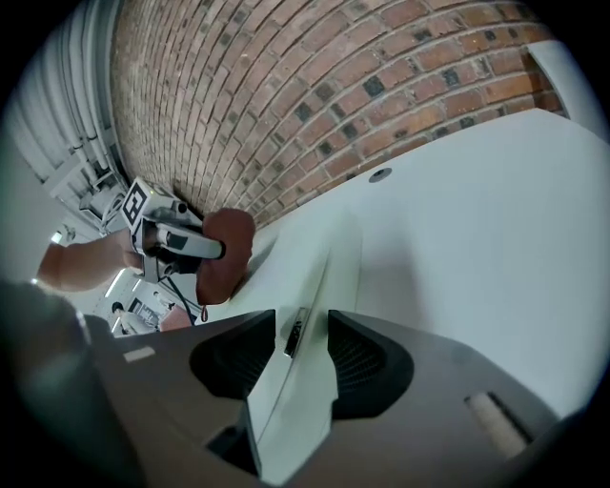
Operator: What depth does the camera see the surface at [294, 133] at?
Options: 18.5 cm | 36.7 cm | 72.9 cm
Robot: 36.7 cm
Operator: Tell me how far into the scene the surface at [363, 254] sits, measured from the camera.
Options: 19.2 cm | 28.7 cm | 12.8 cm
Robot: 19.2 cm
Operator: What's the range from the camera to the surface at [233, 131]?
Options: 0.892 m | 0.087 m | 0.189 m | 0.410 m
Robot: 0.410 m
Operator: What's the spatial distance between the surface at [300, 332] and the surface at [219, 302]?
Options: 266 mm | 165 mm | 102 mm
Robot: 165 mm
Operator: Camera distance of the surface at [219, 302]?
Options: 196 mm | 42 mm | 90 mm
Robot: 196 mm
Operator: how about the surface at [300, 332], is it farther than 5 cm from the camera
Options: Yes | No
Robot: Yes
